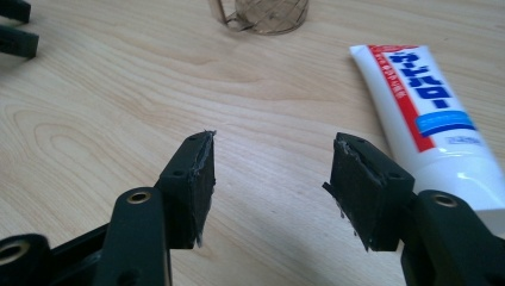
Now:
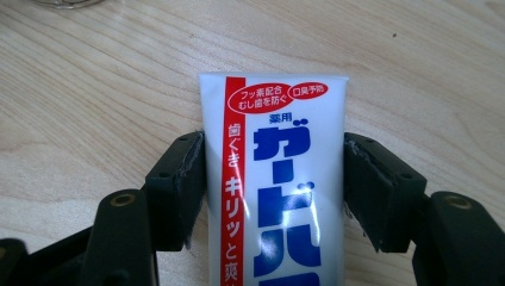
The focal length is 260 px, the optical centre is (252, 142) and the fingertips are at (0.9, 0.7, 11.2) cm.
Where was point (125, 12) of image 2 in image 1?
[301, 35]
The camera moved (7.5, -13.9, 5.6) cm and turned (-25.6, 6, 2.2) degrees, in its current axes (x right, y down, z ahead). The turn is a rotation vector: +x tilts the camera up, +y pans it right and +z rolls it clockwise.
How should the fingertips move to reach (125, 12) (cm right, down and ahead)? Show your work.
In image 1: (301, 35)
Lens distortion: small
With the camera's turn undone = (301, 35) rotated by (25.6, -6, -2.2) degrees = (277, -145)
Shift in y = -145 - 12 = -157 px
Pixels from centre = -145 - 142 = -287 px
Depth = (focal length · move down - pixels from centre · move ahead) / shift = (260 · (-13.9) - (-287) · 5.6) / (-157) = (-3614 - (-1607.2)) / (-157) = -2006.8 / (-157) = 12.8 cm
Right of the camera = (x - centre x) · depth / focal length = (125 - 252) · 12.8 / 260 = -6.3 cm
Down from the camera = (y - centre y) · depth / focal length = (12 - 142) · 12.8 / 260 = -6.4 cm
From the fingertips = (right, down, depth) - fingertips = (-6.3, -6.4, 12.8) - (0.9, 0.7, 11.2) = (-7.2, -7.1, 1.6) cm
Between the fingers? no
